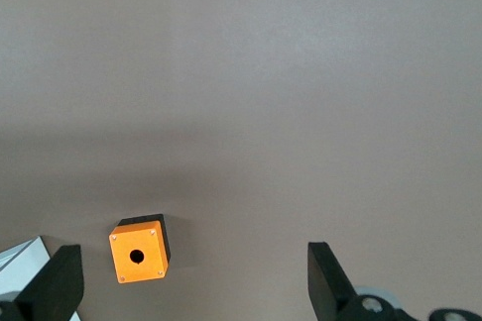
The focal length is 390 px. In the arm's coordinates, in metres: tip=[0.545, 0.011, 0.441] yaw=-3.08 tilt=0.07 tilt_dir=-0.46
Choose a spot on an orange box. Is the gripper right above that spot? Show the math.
Orange box: pixel (140, 246)
Going straight down, the gripper lands at: (227, 123)
Offset right in the picture: about -0.130 m
Offset up in the picture: about -0.177 m
Picture right, in the arm's axes = (cos(yaw), sin(yaw)) = (cos(-3.08), sin(-3.08)) = (-0.998, -0.062)
Picture up, in the arm's axes = (-sin(yaw), cos(yaw)) = (0.062, -0.998)
Move = offset right * picture right + offset up * picture up = -0.130 * (-0.998, -0.062) + (-0.177) * (0.062, -0.998) = (0.119, 0.185) m
Target = tip + move = (0.545, 0.011) + (0.119, 0.185) = (0.664, 0.196) m
Distance to move = sqrt(0.119^2 + 0.185^2) = 0.220 m
Lined up (within 0.02 m)? 0.220 >= 0.02, so no
